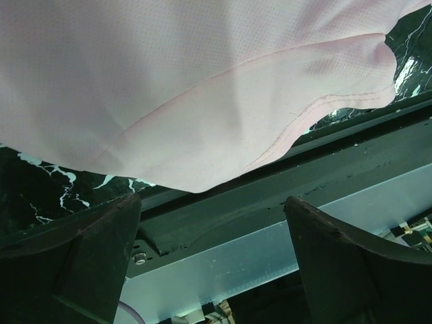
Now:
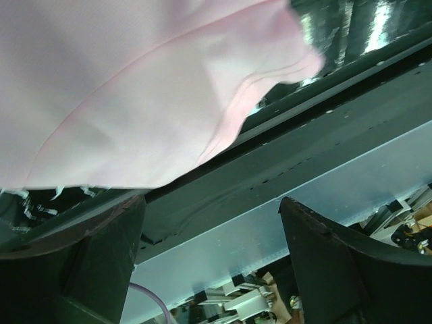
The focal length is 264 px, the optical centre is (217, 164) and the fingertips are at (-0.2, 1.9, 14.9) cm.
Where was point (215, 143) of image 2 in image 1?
[267, 154]
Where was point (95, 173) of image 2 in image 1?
[151, 168]
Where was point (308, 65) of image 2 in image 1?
[385, 95]
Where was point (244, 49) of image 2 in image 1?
[342, 70]
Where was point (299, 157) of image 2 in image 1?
[316, 184]
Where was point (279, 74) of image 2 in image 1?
[353, 99]
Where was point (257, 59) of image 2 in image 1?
[348, 82]
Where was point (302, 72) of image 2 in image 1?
[375, 101]
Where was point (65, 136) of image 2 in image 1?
[149, 124]
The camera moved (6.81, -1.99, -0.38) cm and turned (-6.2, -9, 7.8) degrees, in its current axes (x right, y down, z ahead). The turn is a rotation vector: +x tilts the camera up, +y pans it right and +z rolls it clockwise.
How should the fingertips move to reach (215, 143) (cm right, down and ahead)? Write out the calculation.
Match in image 1: (267, 154)
Lens distortion: small
Corrected for the turn = (267, 154) rotated by (6.2, 9, -7.8) degrees = (308, 114)
Disparity in x = 308 - 215 = 93 px
Pixels from centre = 308 - 217 = 91 px
Depth = (focal length · move right - pixels from centre · move ahead) / disparity = (264 · 6.81 - 91 · (-0.38)) / 93 = (1797.84 - (-34.58)) / 93 = 1832.42 / 93 = 19.7 cm
Right of the camera = (x - centre x) · depth / focal length = (215 - 217) · 19.7 / 264 = -0.1 cm
Down from the camera = (y - centre y) · depth / focal length = (143 - 164) · 19.7 / 264 = -1.6 cm
Offset = (right, down, depth) - fingertips = (-0.1, -1.6, 19.7) - (-0.2, 1.9, 14.9) = (0.1, -3.5, 4.8) cm
Between the fingers? no
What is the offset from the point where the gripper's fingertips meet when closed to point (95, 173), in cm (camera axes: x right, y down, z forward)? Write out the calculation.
Match in image 1: (151, 168)
Lens distortion: small
Corrected for the turn = (151, 168) rotated by (6.2, 9, -7.8) degrees = (193, 146)
Disparity in x = 193 - 95 = 98 px
Pixels from centre = 193 - 217 = -24 px
Depth = (focal length · move right - pixels from centre · move ahead) / disparity = (264 · 6.81 - (-24) · (-0.38)) / 98 = (1797.84 - 9.12) / 98 = 1788.72 / 98 = 18.3 cm
Right of the camera = (x - centre x) · depth / focal length = (95 - 217) · 18.3 / 264 = -8.5 cm
Down from the camera = (y - centre y) · depth / focal length = (173 - 164) · 18.3 / 264 = 0.6 cm
Offset = (right, down, depth) - fingertips = (-8.5, 0.6, 18.3) - (-0.2, 1.9, 14.9) = (-8.3, -1.3, 3.4) cm
Between the fingers? no
